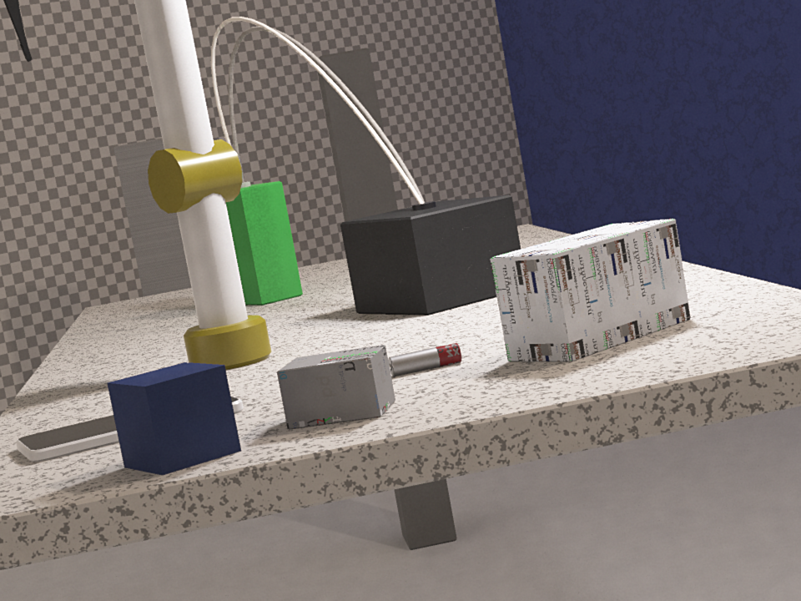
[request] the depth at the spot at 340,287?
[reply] About 1.746 metres.
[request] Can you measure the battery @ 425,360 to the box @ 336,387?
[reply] About 0.145 metres.
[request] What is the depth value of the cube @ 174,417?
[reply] About 0.898 metres.
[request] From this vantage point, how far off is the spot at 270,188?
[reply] About 1.709 metres.
